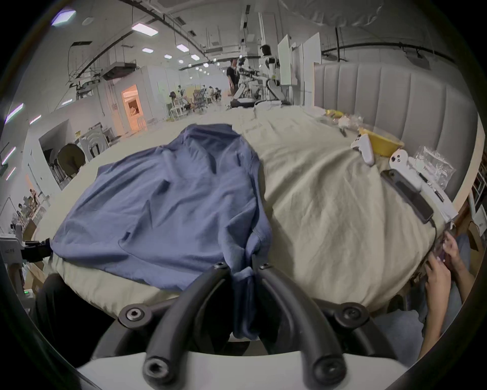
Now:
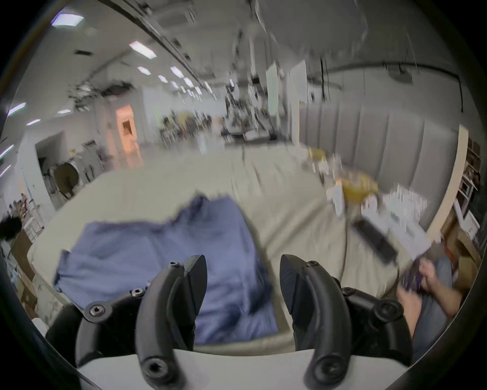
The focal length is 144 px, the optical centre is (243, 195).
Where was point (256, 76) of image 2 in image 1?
[267, 44]
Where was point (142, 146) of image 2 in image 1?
[150, 123]
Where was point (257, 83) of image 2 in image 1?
[268, 54]
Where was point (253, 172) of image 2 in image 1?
[267, 123]
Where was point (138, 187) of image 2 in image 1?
[140, 146]
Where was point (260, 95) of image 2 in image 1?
[272, 64]
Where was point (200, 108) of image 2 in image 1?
[208, 82]
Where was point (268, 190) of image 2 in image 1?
[285, 135]
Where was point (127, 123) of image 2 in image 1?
[133, 102]
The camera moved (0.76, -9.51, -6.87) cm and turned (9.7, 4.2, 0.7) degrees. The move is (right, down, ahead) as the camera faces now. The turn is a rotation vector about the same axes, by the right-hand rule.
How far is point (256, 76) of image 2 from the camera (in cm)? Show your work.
Same point in image 1: (267, 44)
Lens distortion: too large to triangulate
Estimated depth ≈ 229.1 cm
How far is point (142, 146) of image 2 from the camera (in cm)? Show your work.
Same point in image 1: (150, 123)
Lens distortion: too large to triangulate
Estimated depth ≈ 557.9 cm
